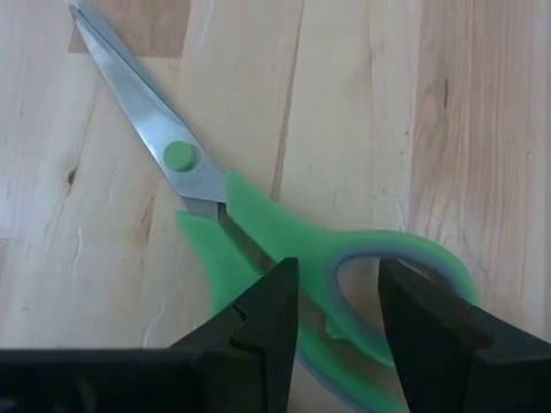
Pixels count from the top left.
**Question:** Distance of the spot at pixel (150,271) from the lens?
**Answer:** 13.1 cm.

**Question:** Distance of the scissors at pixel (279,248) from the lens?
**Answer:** 12.0 cm.

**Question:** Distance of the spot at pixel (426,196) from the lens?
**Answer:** 12.2 cm.

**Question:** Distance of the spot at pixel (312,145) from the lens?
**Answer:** 13.1 cm.

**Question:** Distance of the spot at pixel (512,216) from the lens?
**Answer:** 11.6 cm.

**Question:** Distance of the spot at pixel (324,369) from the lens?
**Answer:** 11.2 cm.

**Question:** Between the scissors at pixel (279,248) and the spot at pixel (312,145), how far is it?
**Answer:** 3.8 cm.

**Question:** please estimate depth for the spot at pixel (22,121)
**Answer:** 15.0 cm.

